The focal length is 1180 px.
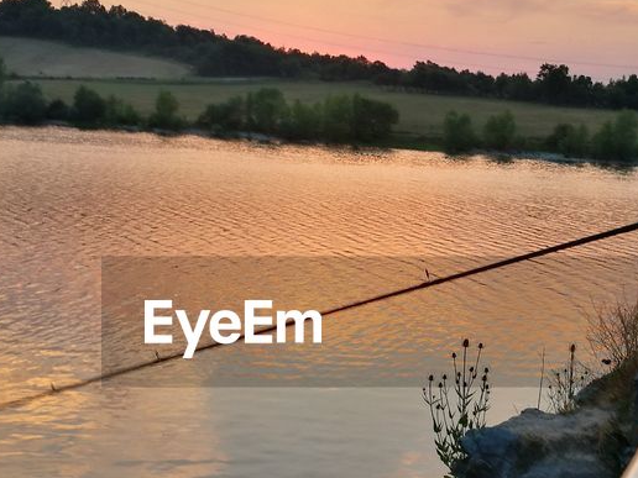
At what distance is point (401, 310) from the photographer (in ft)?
105

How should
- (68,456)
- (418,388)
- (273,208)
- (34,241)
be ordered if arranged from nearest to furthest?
(68,456)
(418,388)
(34,241)
(273,208)

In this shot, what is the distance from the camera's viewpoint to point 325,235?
42552 mm

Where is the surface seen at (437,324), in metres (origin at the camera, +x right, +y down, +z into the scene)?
(3.05, 2.21, 30.17)

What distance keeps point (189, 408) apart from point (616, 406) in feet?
59.6

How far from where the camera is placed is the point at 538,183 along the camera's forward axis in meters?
67.2

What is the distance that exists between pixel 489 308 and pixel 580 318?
290 cm

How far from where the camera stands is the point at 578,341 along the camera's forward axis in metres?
26.3

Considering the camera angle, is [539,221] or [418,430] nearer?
[418,430]

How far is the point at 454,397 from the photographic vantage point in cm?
2252

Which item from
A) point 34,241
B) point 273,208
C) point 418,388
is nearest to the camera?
point 418,388

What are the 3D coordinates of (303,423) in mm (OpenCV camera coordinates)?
(-287, 3466, 21896)

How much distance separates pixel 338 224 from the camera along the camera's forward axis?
45238 mm

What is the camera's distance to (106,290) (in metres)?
32.3

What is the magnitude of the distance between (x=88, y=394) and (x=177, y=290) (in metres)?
8.09

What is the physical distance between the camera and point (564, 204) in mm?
53872

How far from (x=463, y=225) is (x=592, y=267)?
28.6ft

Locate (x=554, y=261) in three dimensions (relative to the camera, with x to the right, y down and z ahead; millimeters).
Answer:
(7924, 767, 39415)

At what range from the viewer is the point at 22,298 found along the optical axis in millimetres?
31291

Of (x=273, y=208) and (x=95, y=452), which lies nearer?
(x=95, y=452)

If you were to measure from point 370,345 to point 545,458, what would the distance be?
22271 mm

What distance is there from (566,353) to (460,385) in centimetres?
1375
